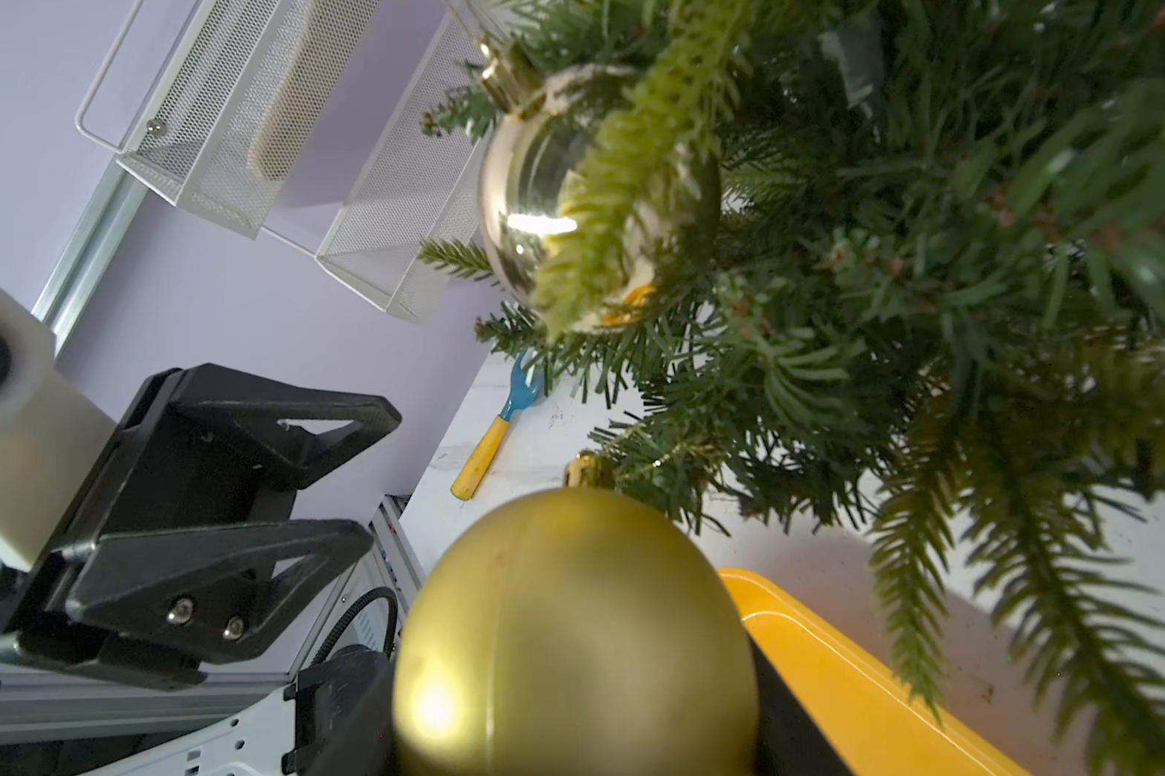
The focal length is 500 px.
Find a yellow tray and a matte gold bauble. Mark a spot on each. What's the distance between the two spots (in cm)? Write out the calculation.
Yellow tray: at (928, 767), depth ≈ 24.9 cm
Matte gold bauble: at (578, 689), depth ≈ 6.6 cm
Difference in the image plane ≈ 23.1 cm
Depth difference = 24.9 − 6.6 = 18.3 cm
Distance = √(difference in the image plane² + depth difference²) = √(23.1² + 18.3²) = 29.5 cm
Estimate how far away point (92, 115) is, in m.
0.422
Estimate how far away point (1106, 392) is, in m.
0.094
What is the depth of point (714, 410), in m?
0.134
